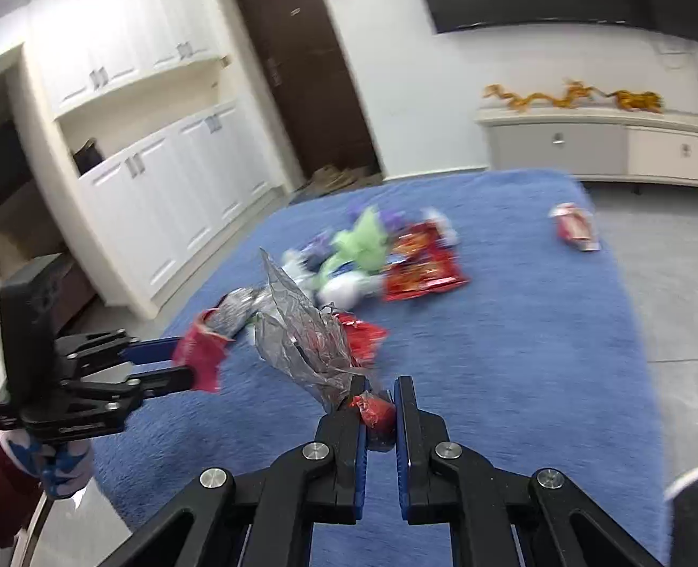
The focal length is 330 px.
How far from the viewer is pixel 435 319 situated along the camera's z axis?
0.913 ft

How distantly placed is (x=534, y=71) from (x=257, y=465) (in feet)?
5.469

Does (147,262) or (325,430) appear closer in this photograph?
(325,430)

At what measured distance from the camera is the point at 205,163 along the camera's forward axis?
2.033m

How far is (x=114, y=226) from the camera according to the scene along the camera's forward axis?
1.494 metres

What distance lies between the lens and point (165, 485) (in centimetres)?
22.4

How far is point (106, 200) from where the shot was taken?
1.433 meters

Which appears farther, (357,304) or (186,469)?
(357,304)

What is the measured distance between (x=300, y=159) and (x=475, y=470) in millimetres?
2842

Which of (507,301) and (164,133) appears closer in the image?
(507,301)

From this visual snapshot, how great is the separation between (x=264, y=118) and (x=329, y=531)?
267.6 centimetres

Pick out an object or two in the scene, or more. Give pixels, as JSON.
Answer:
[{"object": "clear wrapper", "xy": [304, 344]}]

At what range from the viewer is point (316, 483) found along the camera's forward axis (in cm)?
6.7

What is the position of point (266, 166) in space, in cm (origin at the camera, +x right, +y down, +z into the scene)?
(-69.5, -96.4, 256.0)

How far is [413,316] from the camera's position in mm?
291

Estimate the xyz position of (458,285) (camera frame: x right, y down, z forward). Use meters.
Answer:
(0.103, 0.001, 0.300)

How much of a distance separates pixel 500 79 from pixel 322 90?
4.593ft

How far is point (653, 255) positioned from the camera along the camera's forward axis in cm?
76.9
